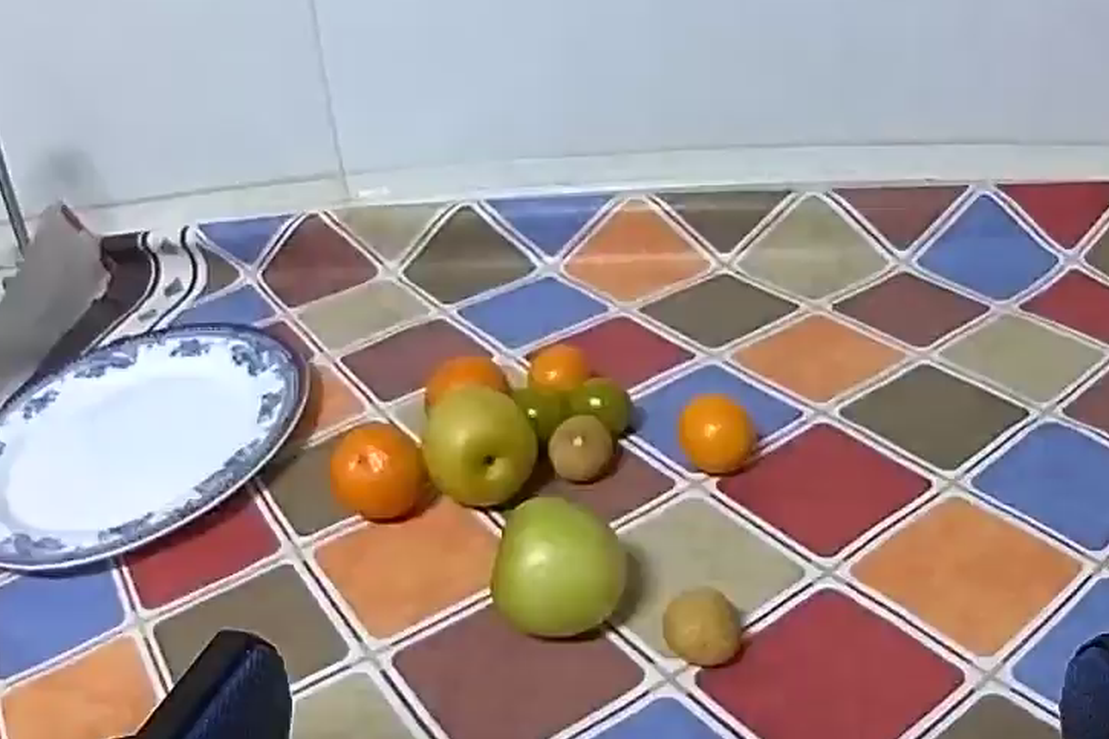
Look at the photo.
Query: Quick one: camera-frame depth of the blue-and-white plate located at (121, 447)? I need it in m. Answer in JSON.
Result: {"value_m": 0.444}
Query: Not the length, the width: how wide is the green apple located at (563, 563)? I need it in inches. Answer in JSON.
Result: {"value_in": 1.7}
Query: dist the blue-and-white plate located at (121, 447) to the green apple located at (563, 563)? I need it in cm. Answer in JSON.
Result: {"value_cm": 29.2}
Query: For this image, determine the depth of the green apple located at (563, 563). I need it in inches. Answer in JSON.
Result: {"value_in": 12.3}
